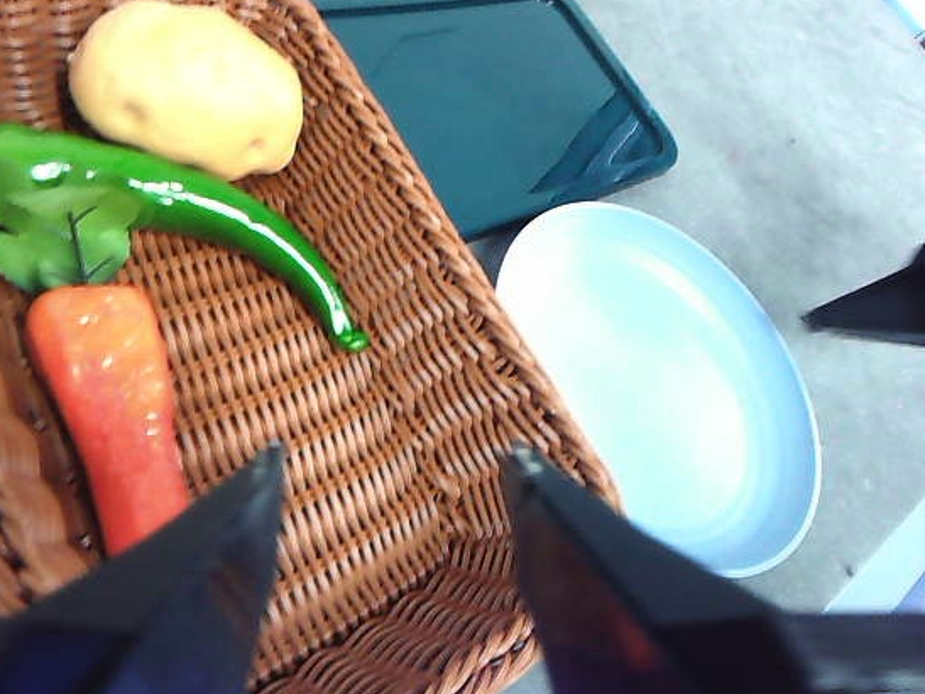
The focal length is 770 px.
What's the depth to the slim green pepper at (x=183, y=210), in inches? Approx. 11.7 in
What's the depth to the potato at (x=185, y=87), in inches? Approx. 11.2 in
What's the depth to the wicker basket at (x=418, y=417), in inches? Approx. 12.7 in
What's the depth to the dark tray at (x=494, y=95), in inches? Approx. 18.5 in
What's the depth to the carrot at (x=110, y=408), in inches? Approx. 9.6 in
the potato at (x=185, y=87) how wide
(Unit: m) Approx. 0.061 m
